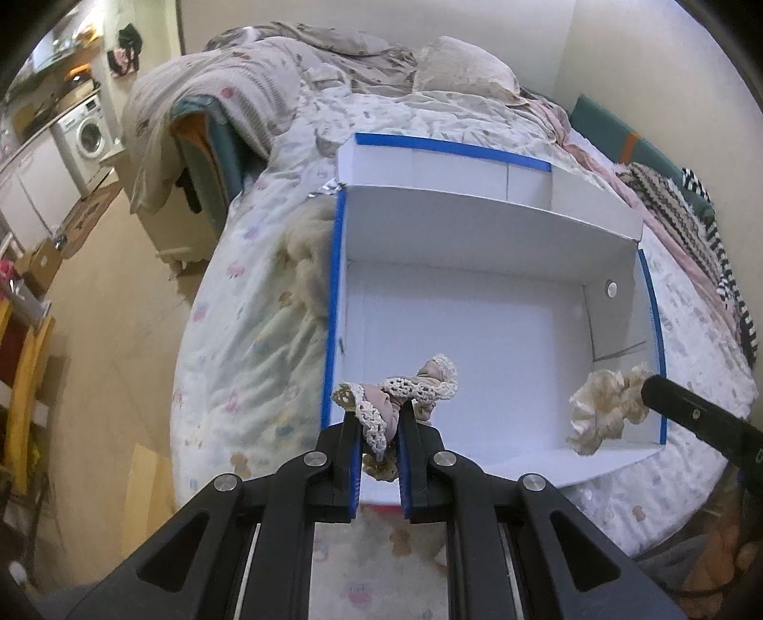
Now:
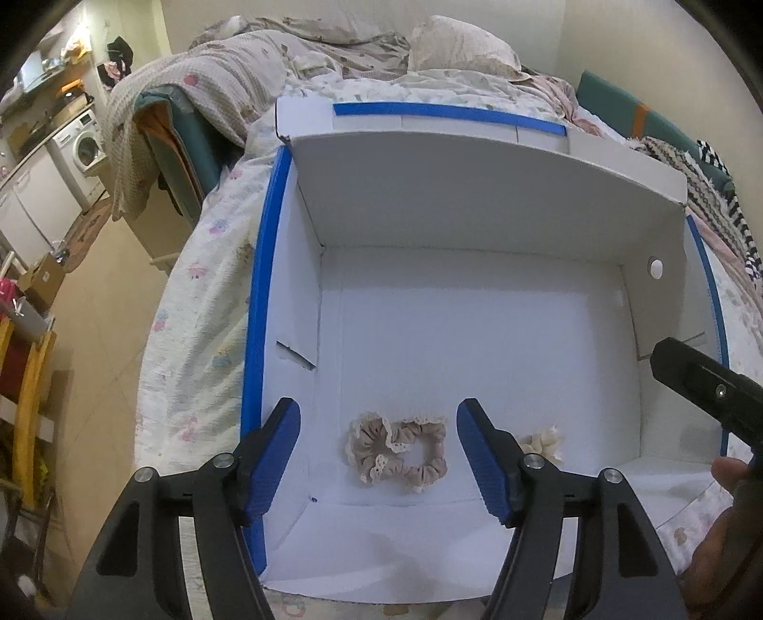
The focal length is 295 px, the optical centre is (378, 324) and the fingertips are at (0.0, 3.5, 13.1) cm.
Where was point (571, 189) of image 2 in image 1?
[541, 231]
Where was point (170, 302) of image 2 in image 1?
[210, 295]
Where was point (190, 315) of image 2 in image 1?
[230, 308]
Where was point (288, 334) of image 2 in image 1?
[342, 335]
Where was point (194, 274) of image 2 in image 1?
[234, 273]
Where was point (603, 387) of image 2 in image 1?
[561, 380]
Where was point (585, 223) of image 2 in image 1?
[554, 254]
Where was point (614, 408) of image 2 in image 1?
[570, 398]
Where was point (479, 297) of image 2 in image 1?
[468, 307]
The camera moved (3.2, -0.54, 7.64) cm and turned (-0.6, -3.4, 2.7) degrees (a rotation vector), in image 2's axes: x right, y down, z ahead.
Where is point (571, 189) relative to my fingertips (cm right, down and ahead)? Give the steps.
Same point in image 1: (541, 231)
Lens distortion: too large to triangulate
Depth ≈ 15.9 cm
Right of the camera ≈ 13.6 cm
Down from the camera ≈ -9.6 cm
Offset = (right, down, depth) - fingertips = (13.6, -9.6, 15.9) - (0.0, 3.5, 13.1) = (13.6, -13.1, 2.8) cm
Is that point where the fingertips would close? no
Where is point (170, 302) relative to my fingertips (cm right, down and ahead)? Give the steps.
Same point in image 1: (210, 295)
Lens distortion: too large to triangulate
Depth ≈ 26.3 cm
Right of the camera ≈ -22.7 cm
Down from the camera ≈ -2.5 cm
Offset = (right, down, depth) - fingertips = (-22.7, -2.5, 26.3) - (0.0, 3.5, 13.1) = (-22.7, -6.0, 13.2) cm
Is that point where the fingertips would close? no
